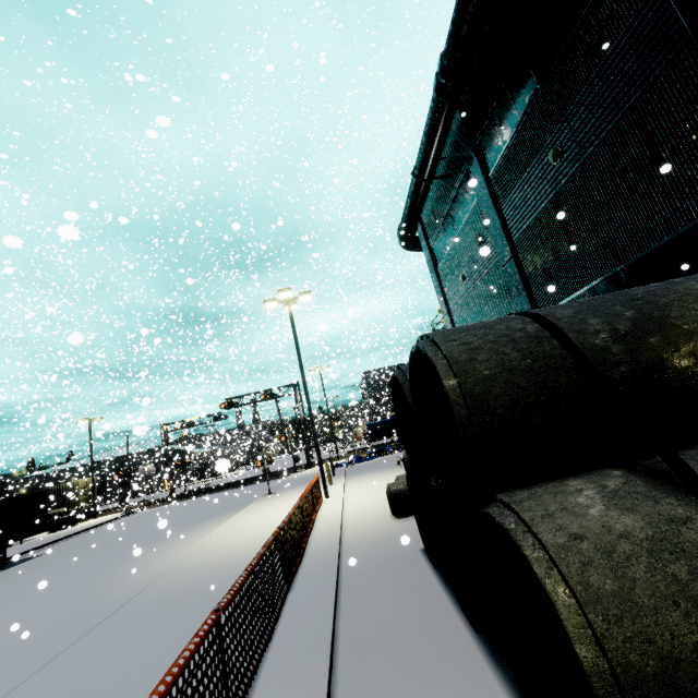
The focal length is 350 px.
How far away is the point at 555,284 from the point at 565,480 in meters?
9.96

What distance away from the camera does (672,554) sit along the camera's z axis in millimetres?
2219

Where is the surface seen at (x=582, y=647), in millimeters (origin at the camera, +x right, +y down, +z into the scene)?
(1367, 1743, 2039)

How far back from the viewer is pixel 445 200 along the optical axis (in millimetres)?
18094

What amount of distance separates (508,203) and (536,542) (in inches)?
513

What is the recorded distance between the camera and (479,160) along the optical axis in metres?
13.8

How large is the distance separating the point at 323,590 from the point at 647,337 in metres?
6.32

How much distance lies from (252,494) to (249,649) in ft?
78.7

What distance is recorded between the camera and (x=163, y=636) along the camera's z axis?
19.6 ft

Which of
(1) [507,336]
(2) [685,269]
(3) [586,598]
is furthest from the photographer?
(2) [685,269]

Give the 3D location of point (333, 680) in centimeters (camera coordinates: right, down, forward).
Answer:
(-19, 393, 415)

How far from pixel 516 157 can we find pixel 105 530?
3339 cm

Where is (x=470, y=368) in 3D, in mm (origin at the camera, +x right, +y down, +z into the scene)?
(1197, 188, 3436)

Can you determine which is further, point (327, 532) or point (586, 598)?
point (327, 532)

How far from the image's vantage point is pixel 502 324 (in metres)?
3.88

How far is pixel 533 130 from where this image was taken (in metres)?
10.6

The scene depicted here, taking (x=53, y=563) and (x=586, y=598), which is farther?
(x=53, y=563)

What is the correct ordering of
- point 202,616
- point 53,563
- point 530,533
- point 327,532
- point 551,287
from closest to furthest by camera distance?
point 530,533, point 551,287, point 202,616, point 327,532, point 53,563

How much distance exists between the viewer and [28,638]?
802cm

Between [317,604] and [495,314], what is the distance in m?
13.3

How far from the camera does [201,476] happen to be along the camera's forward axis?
242 ft

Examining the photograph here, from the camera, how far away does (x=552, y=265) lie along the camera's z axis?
11.1m
